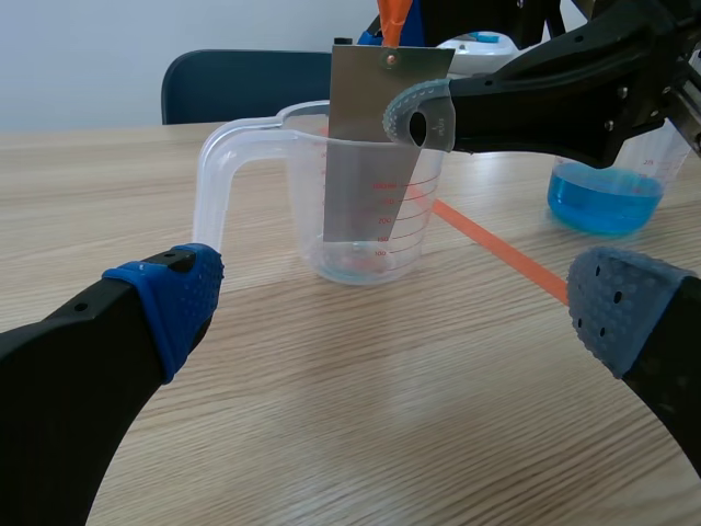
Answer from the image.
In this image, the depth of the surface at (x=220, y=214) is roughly 221 mm.
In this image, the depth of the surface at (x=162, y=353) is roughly 92 mm.
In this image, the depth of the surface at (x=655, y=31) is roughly 129 mm.
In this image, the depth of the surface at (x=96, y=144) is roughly 460 mm.
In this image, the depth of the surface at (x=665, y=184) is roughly 303 mm.
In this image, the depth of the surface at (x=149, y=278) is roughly 85 mm.
